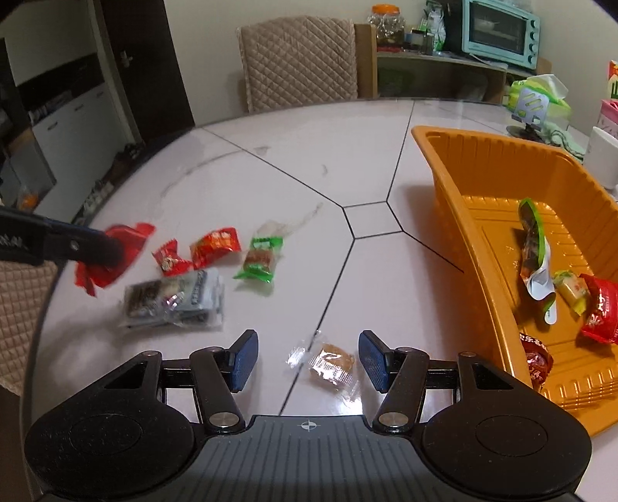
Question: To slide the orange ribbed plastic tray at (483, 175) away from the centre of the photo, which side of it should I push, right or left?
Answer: Left.

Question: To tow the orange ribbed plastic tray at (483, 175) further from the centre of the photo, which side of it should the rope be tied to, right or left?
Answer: Right.

